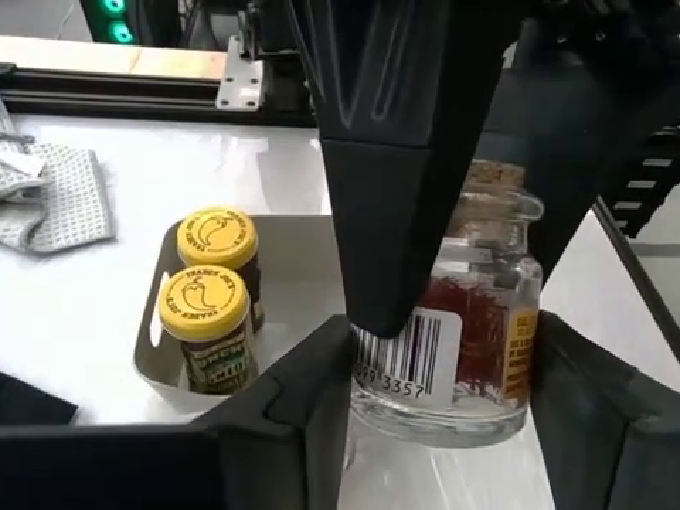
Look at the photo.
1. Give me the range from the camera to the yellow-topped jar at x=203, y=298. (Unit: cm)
26.0cm.
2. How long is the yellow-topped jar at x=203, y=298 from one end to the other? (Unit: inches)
3.3in.
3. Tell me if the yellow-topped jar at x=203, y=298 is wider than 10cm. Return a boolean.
False
